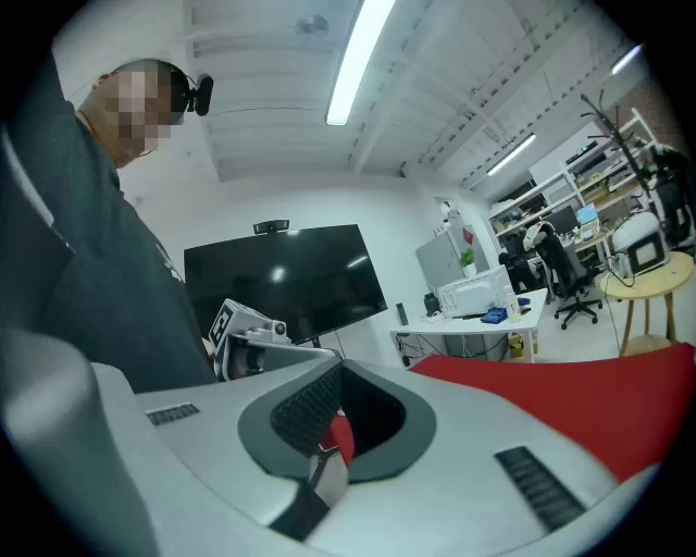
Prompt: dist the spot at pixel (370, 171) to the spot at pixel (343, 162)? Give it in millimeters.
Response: 410

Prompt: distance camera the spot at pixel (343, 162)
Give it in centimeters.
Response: 198.2

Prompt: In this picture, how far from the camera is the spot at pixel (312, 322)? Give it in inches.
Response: 37.6

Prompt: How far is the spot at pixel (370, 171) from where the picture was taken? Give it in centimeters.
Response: 210.2

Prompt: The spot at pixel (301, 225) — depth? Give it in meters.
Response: 1.564

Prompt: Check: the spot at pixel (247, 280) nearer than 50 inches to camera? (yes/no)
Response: Yes

